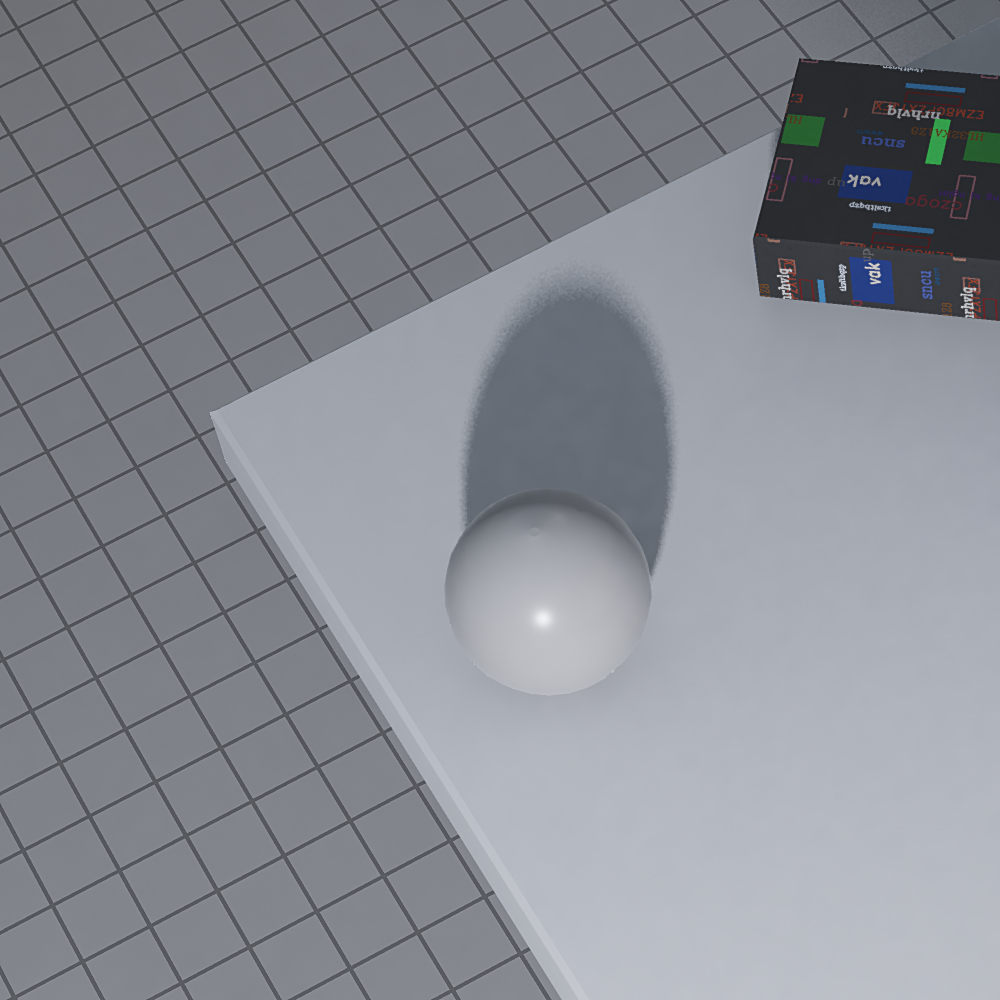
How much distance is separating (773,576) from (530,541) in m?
0.09

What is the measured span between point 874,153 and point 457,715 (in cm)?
21.2

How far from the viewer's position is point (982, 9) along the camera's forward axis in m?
2.20

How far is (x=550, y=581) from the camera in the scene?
1003 mm

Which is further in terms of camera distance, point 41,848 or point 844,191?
point 41,848

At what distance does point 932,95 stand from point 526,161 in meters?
1.07

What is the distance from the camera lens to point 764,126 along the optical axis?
7.110 feet

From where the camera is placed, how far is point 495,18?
88.39 inches

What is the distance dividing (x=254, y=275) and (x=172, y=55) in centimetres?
18.6

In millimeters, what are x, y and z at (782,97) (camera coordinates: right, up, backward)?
(164, 233, -2178)

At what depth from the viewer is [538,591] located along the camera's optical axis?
1.00 meters

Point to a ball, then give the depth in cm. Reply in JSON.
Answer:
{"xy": [547, 591], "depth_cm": 100.3}

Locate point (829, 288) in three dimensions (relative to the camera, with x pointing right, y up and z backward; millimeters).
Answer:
(97, 62, -1106)

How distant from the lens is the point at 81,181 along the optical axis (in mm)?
2214

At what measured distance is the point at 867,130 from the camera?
3.651 ft

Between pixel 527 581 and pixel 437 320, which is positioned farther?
pixel 437 320

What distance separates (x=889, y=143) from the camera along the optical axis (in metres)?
1.11

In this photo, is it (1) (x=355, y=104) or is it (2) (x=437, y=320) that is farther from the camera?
(1) (x=355, y=104)
